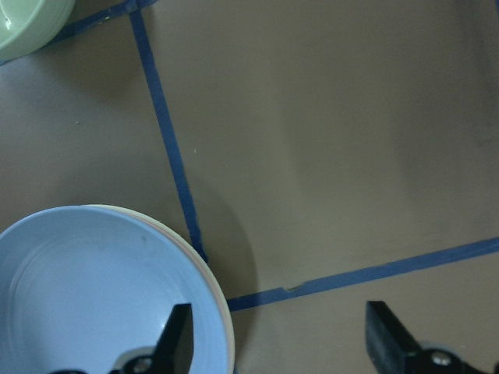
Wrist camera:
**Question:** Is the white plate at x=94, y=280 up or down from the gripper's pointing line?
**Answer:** down

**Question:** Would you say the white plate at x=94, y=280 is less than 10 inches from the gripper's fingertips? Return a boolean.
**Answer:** true

